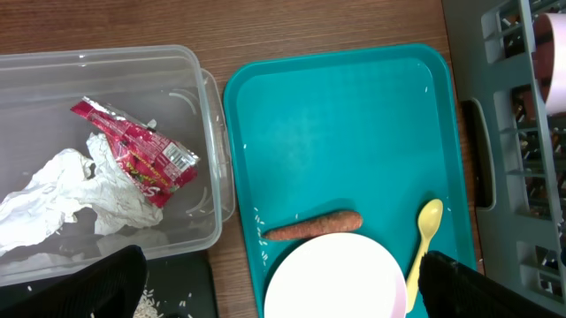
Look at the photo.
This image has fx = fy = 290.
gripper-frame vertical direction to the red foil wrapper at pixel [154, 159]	down
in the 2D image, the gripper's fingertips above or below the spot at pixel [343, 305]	above
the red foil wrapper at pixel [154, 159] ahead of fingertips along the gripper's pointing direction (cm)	21.5
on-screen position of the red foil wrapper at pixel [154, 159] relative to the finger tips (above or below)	above
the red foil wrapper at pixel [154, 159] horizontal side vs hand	left
